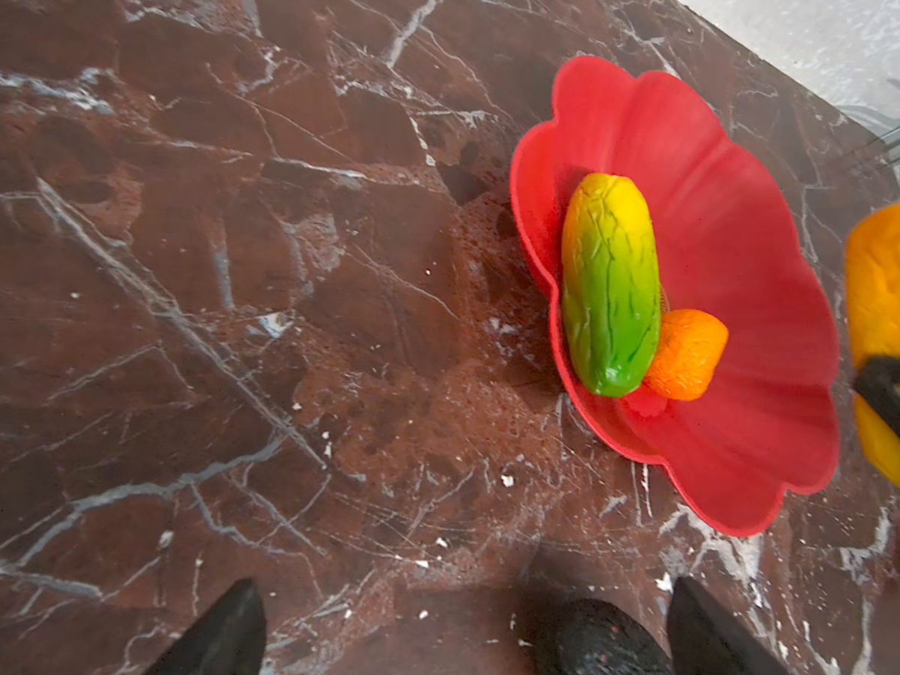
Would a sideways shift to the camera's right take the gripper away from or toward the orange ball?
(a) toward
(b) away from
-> a
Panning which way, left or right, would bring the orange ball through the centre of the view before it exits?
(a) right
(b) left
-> a
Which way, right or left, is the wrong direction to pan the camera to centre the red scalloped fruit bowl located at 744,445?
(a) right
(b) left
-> b
